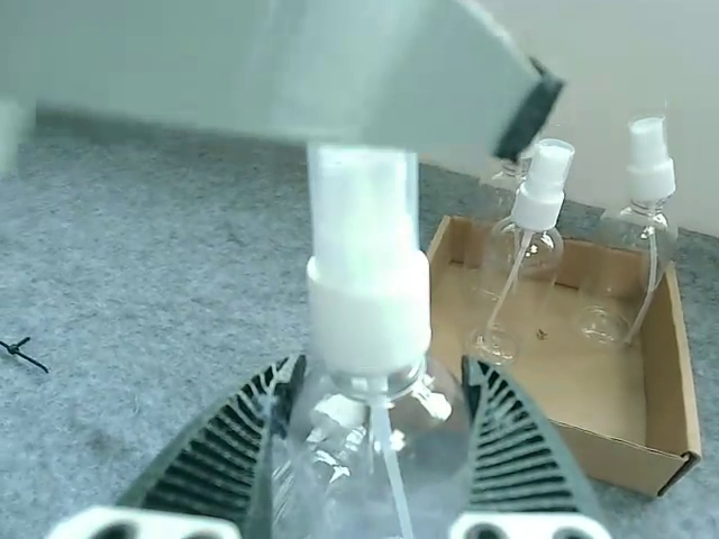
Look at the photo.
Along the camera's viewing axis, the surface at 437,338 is 0.33 m out.
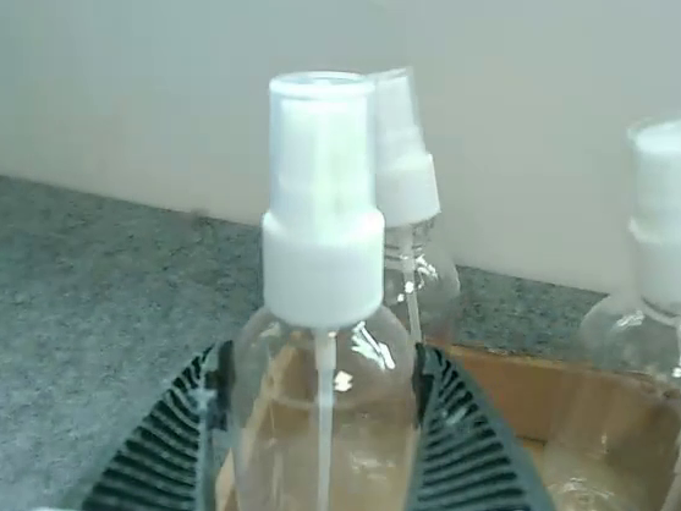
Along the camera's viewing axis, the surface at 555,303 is 0.31 m out.
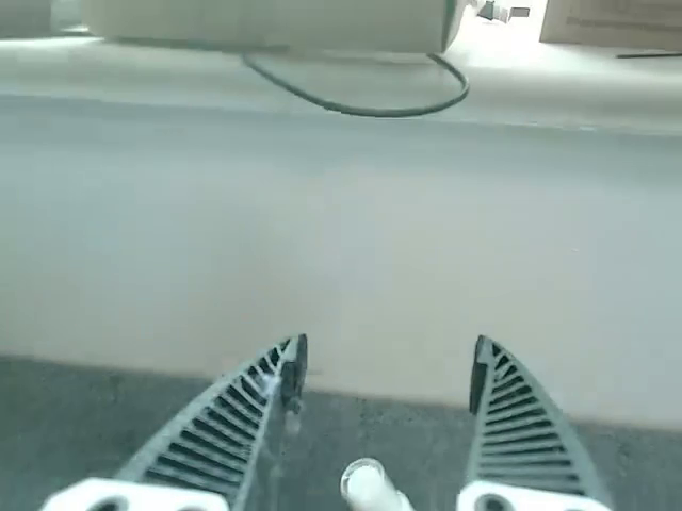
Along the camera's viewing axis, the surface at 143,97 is 0.26 m out.
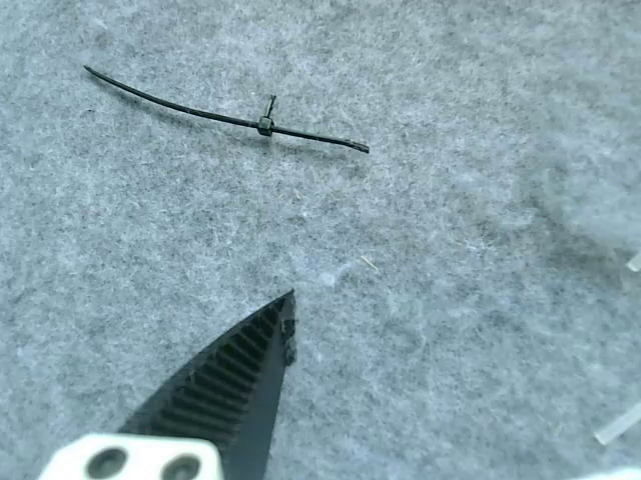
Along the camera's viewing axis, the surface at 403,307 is 0.13 m out.
